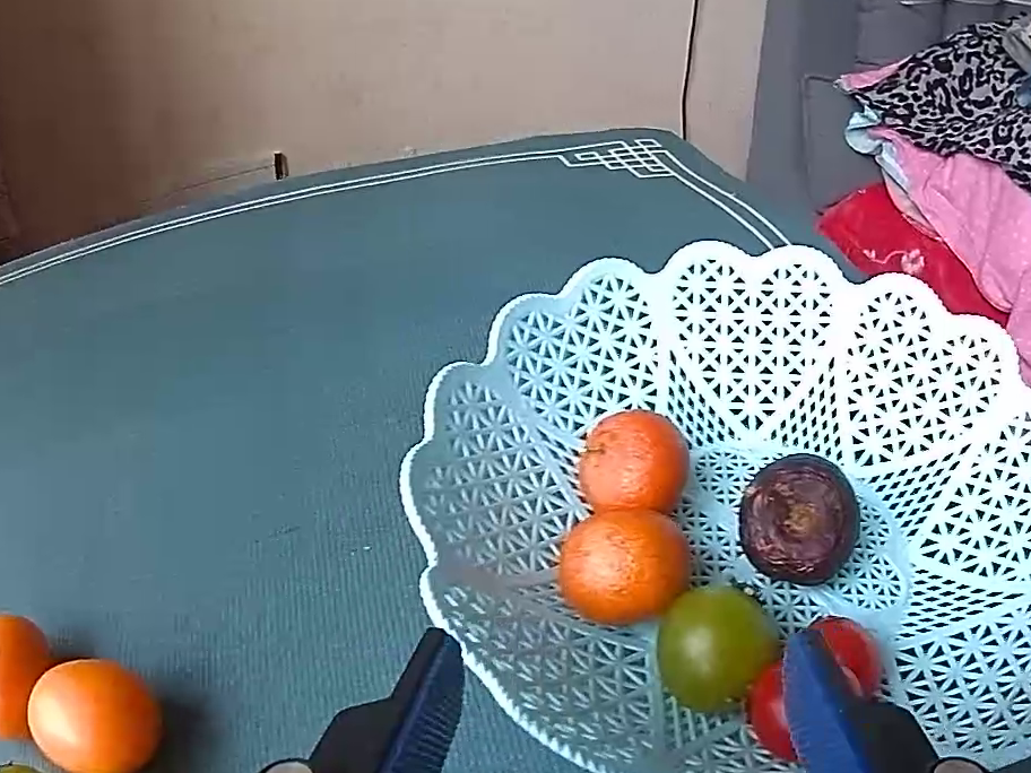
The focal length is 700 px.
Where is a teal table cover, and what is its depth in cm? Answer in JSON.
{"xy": [171, 408], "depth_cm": 27.0}
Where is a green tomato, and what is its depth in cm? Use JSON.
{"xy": [712, 648], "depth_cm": 17.6}
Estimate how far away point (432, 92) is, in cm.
124.6
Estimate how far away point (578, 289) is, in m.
0.252
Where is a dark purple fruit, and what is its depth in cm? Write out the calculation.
Position in the image: (799, 517)
Opposite edges: (782, 581), (816, 457)
Size in the image = sqrt((816 - 782)^2 + (581 - 457)^2) = 129 px
Physical size: about 4.1 cm
Depth = focal length * physical size / size in the image = 700 * 4.1 / 129 = 22.2 cm
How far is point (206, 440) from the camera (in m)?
0.259
